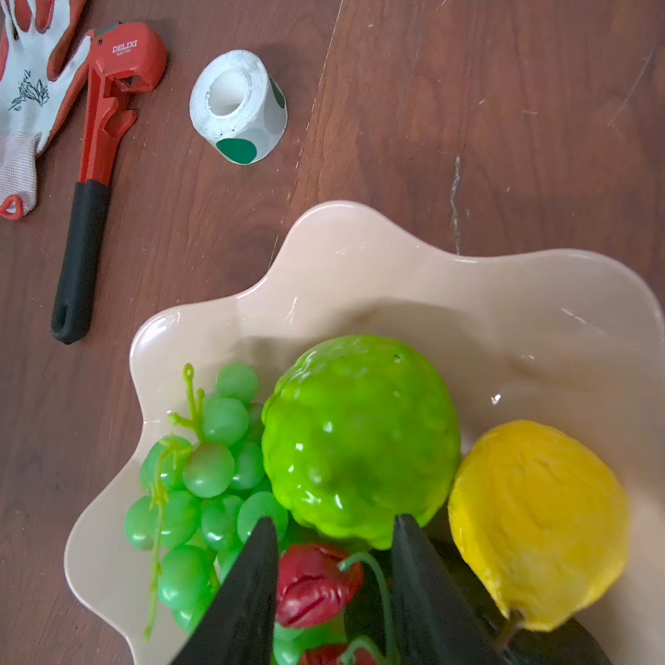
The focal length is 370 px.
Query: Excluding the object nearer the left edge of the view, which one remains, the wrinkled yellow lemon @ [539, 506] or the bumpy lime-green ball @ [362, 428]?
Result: The wrinkled yellow lemon.
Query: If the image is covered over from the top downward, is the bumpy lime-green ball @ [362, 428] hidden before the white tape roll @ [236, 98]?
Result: No.
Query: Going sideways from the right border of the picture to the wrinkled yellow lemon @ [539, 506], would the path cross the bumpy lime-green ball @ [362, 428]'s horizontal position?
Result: No.
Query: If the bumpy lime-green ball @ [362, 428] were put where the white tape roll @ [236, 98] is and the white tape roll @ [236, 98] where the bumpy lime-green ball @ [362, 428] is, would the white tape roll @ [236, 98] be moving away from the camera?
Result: No.
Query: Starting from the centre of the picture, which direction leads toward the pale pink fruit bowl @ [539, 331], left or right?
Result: Right.
